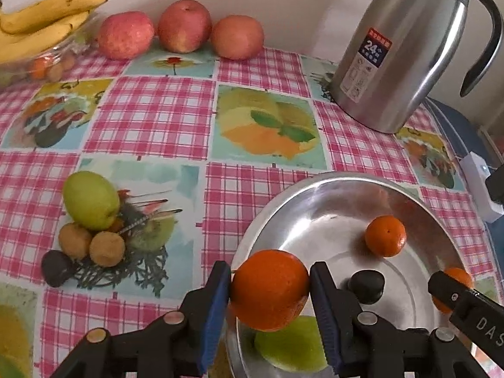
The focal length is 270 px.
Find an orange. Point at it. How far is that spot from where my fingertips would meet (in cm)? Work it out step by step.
Where the fingertips would meet: pixel (266, 267), depth ≈ 13.1 cm
Orange: pixel (270, 287), depth ≈ 10.4 cm
Forward = object depth - fingertip depth = 10.4 - 13.1 = -2.7 cm
Right of the fingertips ≈ 0.2 cm
Down from the fingertips ≈ 0.1 cm
Straight-line distance = √(forward² + right² + down²) = √((-2.7)² + 0.2² + 0.1²) = 2.7 cm
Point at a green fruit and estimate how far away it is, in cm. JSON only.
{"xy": [90, 199], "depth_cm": 15.1}
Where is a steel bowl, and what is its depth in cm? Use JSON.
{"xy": [321, 217], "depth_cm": 22.1}
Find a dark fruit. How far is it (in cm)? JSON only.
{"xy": [57, 265], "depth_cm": 13.5}
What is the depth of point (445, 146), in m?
0.366
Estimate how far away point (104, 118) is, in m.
0.224
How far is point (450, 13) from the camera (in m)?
0.187
